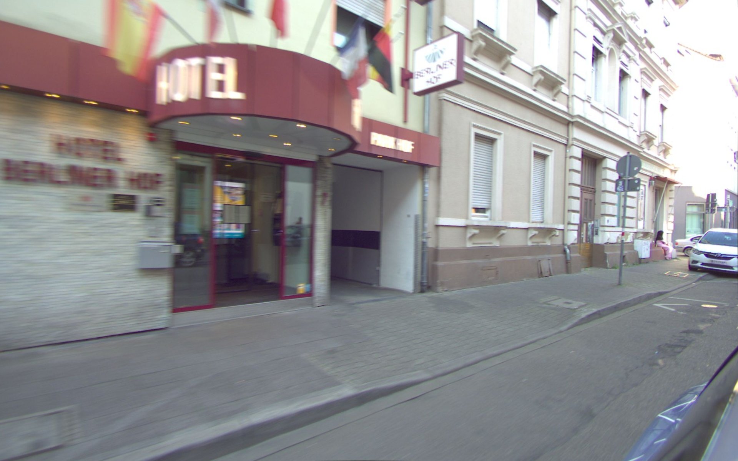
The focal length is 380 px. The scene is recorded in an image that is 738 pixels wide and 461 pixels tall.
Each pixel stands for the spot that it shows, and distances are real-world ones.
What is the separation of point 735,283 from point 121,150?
15570mm

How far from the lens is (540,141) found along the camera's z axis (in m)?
10.8

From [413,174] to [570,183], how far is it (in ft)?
22.1

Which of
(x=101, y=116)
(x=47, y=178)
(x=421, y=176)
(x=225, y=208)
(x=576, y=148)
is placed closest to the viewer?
(x=47, y=178)

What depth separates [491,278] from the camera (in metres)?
9.02

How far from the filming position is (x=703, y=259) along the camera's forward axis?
13.8 m

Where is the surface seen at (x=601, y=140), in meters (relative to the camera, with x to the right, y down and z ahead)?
(8.18, -2.86, 13.17)

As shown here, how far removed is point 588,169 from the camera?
44.0 feet

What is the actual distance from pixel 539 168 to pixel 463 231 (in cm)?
419

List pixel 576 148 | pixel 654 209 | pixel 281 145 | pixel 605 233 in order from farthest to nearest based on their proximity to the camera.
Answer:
1. pixel 654 209
2. pixel 605 233
3. pixel 576 148
4. pixel 281 145

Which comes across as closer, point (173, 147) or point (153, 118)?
point (153, 118)

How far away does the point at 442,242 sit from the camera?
815 cm

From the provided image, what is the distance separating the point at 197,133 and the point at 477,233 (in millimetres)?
6503

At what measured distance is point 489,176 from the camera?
9.48m

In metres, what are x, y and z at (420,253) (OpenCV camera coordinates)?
(1.15, 0.54, 7.76)

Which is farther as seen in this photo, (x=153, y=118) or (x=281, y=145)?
(x=281, y=145)

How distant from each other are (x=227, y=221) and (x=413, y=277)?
3.78m

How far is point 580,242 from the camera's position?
40.1 ft

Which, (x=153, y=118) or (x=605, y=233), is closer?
(x=153, y=118)

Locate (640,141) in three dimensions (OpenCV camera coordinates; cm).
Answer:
(1101, -324, 1520)

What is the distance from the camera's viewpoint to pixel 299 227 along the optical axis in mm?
6126

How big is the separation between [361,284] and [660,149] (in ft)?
59.0

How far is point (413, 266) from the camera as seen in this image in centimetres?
790
